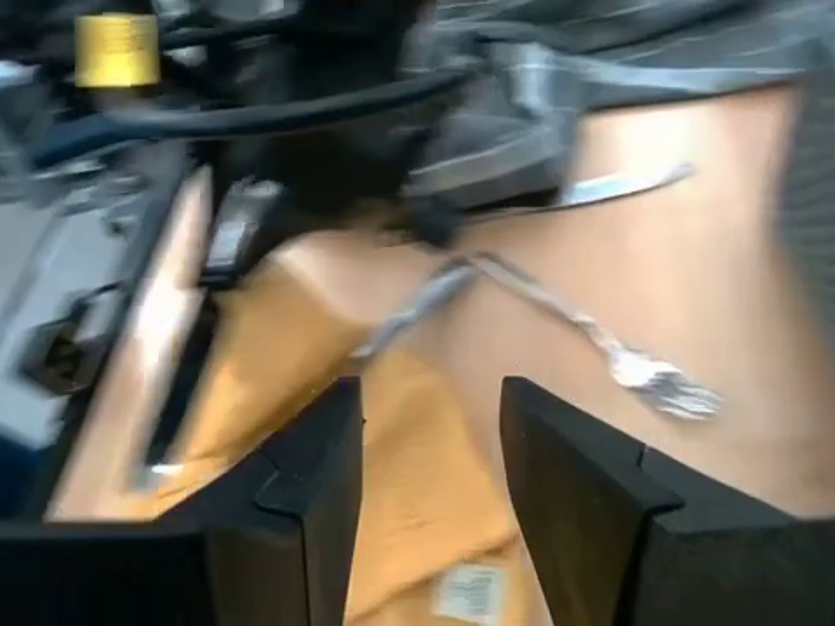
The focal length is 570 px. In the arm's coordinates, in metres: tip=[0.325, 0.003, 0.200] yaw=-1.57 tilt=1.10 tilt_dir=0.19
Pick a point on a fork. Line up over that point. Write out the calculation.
Fork: pixel (616, 355)
Where the gripper would land: (559, 623)
Gap right in the image ≈ 0.057 m
Gap up in the image ≈ 0.128 m
Image right, in the arm's axes = (cos(yaw), sin(yaw)) = (cos(-1.57), sin(-1.57)) = (0.001, -1.000)
Image up, in the arm's axes = (-sin(yaw), cos(yaw)) = (1.000, 0.001)
Move = gap right * image right + gap up * image up = 0.057 * (0.001, -1.000) + 0.128 * (1.000, 0.001) = (0.128, -0.057) m
Target = tip + move = (0.325, 0.003) + (0.128, -0.057) = (0.453, -0.054) m
Length of the move = sqrt(0.128^2 + (-0.057)^2) = 0.140 m
Lined up before the move (within 0.02 m)? 0.140 >= 0.02, so no
